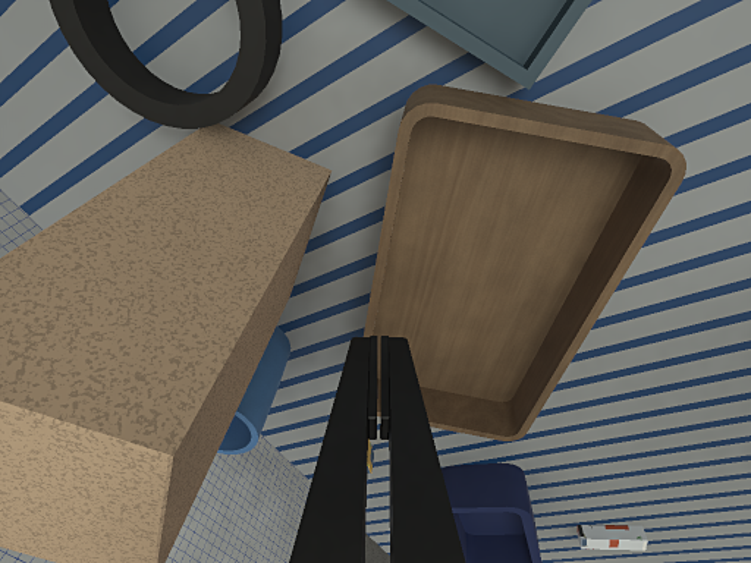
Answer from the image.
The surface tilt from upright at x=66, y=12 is 89 deg.
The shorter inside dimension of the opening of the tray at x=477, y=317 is 12 cm.
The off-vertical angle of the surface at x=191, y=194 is 0 deg.
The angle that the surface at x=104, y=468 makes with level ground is 0 deg.
